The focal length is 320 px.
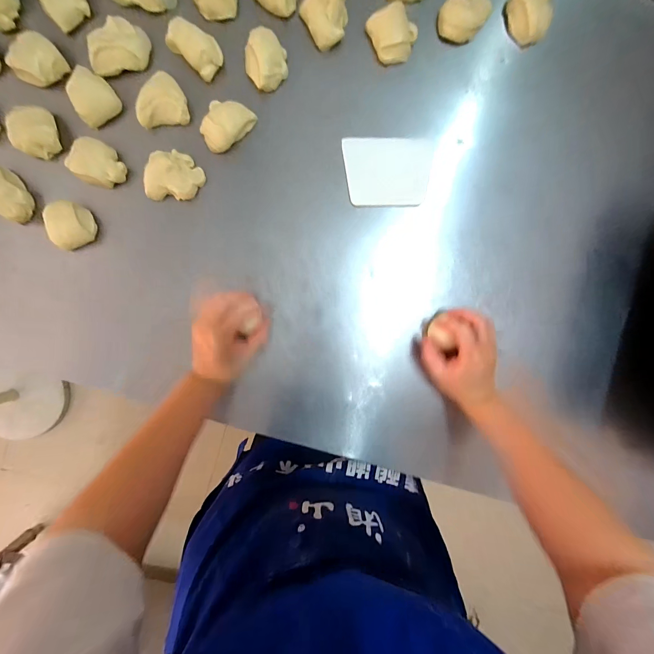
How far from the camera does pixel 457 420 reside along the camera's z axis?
0.52 metres

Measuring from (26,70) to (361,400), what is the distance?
2.124 feet

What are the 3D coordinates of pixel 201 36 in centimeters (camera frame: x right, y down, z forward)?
(-16.5, -38.3, 42.1)

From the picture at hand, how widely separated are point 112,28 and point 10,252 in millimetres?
334

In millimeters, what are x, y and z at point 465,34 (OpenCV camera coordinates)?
(194, -411, 450)

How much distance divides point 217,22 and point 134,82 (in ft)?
0.47

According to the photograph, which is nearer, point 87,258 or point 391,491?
point 87,258

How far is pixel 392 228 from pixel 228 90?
1.004 feet

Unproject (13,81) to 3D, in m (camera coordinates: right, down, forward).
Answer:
(-0.434, -0.341, 0.443)

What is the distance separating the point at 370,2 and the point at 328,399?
0.57 meters

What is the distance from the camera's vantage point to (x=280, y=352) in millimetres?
487

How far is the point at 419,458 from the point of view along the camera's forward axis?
0.53 metres

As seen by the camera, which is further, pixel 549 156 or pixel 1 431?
pixel 1 431

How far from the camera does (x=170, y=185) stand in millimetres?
434

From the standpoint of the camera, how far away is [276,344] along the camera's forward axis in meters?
0.49

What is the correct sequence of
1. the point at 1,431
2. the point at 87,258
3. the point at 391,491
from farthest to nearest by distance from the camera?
the point at 1,431 → the point at 391,491 → the point at 87,258

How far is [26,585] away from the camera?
21.8cm

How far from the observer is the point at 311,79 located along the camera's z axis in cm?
45.8

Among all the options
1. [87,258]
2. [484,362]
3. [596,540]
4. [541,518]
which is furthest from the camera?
[87,258]

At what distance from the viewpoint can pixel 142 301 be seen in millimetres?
564

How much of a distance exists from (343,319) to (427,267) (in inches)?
6.03

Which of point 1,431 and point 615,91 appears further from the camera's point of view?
point 1,431

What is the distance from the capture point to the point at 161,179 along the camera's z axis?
42.9cm
